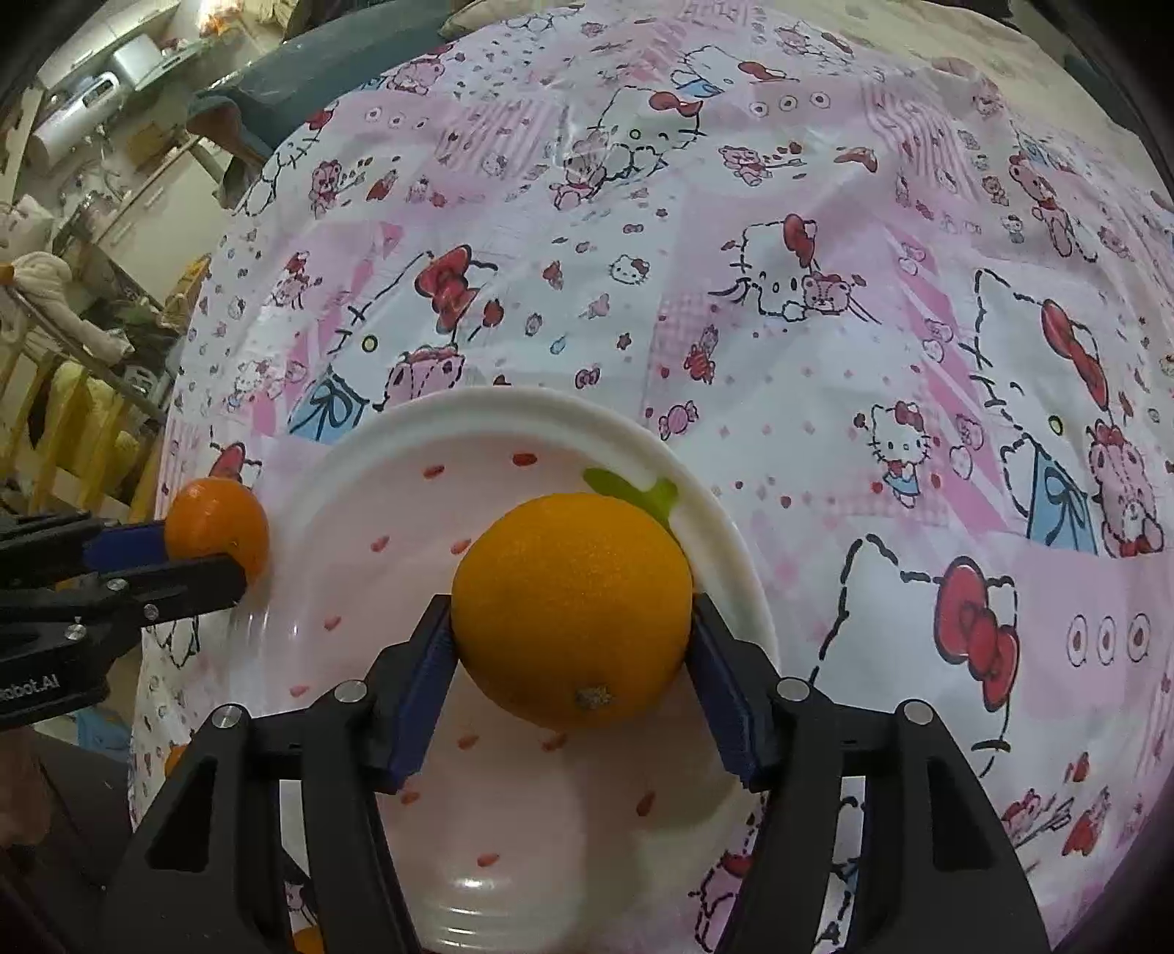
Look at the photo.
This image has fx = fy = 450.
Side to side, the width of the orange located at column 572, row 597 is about 6 centimeters.
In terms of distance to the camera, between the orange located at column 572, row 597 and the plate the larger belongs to the plate.
